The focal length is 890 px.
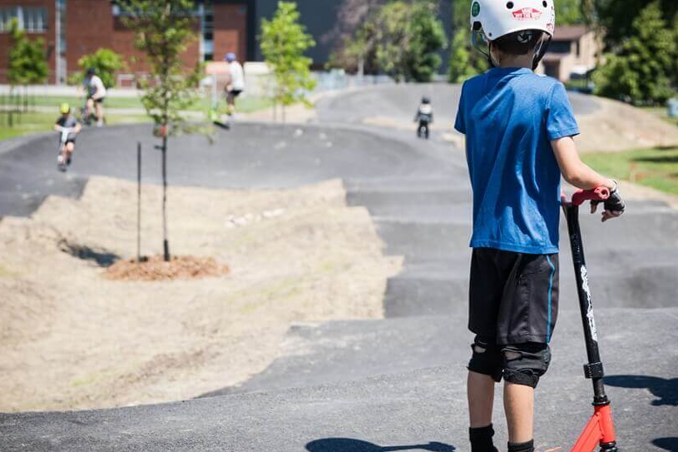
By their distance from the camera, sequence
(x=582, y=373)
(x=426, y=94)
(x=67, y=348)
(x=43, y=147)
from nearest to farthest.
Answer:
(x=582, y=373), (x=67, y=348), (x=43, y=147), (x=426, y=94)

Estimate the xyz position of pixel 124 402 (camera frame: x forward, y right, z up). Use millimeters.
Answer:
(8322, -1998, -1642)

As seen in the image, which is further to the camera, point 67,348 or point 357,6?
point 357,6

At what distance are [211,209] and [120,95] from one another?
39.6 metres

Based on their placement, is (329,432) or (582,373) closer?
(329,432)

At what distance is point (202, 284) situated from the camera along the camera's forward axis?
14.8 m

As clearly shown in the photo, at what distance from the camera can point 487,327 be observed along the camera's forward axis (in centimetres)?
383

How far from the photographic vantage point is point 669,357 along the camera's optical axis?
6.38 m

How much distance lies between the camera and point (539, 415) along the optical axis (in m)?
5.31

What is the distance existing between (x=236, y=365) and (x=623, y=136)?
35603 millimetres

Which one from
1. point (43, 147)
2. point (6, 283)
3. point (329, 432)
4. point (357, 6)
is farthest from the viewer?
point (357, 6)

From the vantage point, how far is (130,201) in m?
22.6

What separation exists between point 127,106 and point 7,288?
115ft

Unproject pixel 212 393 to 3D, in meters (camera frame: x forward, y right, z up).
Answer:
(8.19, -1.16, -1.53)

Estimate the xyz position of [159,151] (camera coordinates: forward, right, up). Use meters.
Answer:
(28.40, -5.70, 2.35)

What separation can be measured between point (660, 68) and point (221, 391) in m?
55.8

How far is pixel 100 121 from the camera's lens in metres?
30.4

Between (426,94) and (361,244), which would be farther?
(426,94)

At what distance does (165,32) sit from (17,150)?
11.2 m

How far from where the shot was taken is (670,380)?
19.0 ft

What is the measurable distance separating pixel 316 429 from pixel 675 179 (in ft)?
78.8

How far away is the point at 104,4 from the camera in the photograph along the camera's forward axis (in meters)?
79.0

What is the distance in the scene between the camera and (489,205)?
150 inches
